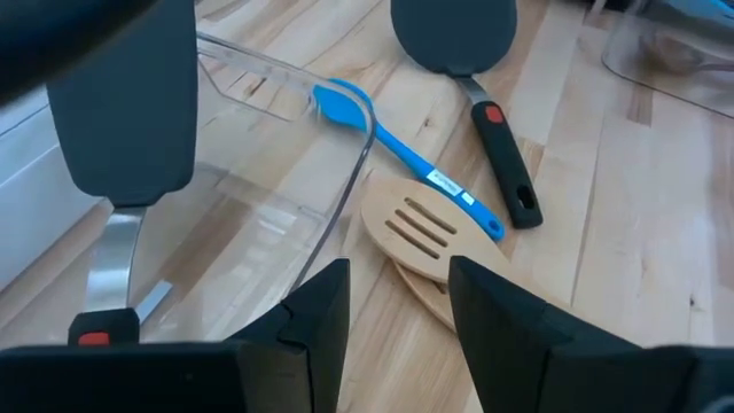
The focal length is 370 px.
Operator: Which way should I push the blue spoon at <340, 109> to get it farther from the black spatula at <454, 33>: left or right, from the camera's view?
Robot: left
Operator: If the black spatula at <454, 33> were slid straight toward the blue spoon at <340, 109>, would it move right or left across the image?
Robot: left
Operator: Scanning the photo bottom row first and moving up, which gets encountered earlier, the blue spoon at <340, 109> or the black spatula at <454, 33>?
Robot: the blue spoon
